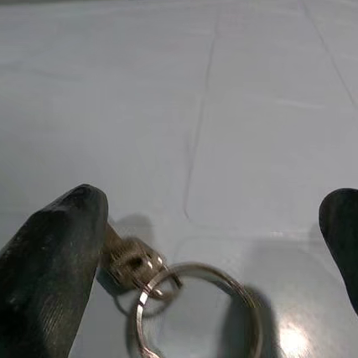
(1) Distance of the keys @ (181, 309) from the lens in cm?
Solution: ~11.3 centimeters
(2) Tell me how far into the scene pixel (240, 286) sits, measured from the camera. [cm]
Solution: ~12.1 centimeters
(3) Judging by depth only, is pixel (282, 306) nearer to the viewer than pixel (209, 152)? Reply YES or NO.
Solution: YES
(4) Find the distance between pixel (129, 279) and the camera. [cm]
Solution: ~11.7 centimeters
